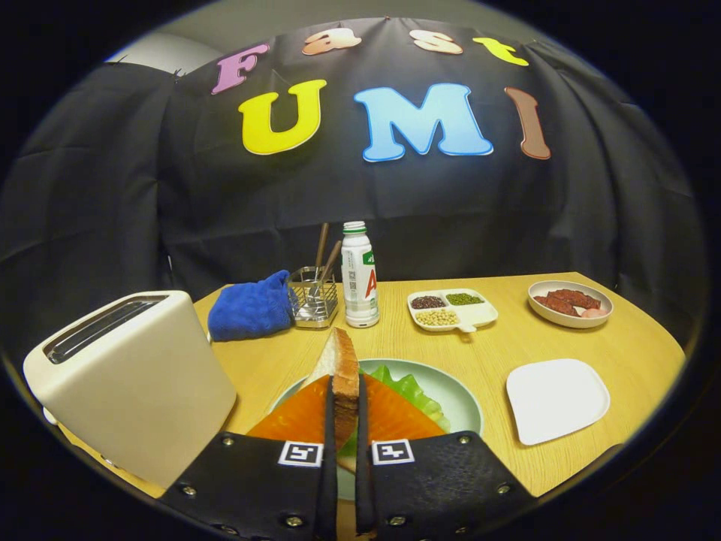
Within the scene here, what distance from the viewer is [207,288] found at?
0.832 m

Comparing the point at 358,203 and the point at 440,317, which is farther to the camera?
the point at 358,203

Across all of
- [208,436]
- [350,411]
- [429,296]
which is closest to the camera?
[350,411]

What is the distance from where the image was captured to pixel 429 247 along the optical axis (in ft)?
2.128

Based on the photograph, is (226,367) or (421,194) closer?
(226,367)

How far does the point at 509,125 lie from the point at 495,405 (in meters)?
0.784

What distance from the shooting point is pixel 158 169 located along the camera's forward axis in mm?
687

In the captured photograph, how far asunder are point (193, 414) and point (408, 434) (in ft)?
0.658

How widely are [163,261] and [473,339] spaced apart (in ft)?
3.762

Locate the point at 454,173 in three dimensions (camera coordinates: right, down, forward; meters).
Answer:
(0.251, -0.297, 0.572)

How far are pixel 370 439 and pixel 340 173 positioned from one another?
0.683m

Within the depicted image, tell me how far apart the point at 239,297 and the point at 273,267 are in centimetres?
31.3

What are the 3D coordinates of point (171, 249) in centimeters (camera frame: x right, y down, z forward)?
(-78.1, -10.9, 79.9)

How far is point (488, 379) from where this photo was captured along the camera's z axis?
25.8 cm

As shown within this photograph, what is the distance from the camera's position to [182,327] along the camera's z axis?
0.170 m

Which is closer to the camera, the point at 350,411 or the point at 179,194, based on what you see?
the point at 350,411

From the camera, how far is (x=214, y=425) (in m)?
0.167

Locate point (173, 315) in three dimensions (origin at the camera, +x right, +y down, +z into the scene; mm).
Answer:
(-158, 42, 161)

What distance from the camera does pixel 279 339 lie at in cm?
40.6

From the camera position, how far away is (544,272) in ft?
2.090

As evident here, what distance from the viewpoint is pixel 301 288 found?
18.50 inches

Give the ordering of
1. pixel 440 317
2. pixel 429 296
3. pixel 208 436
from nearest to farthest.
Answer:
pixel 208 436 → pixel 440 317 → pixel 429 296

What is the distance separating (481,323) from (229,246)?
78.4 centimetres
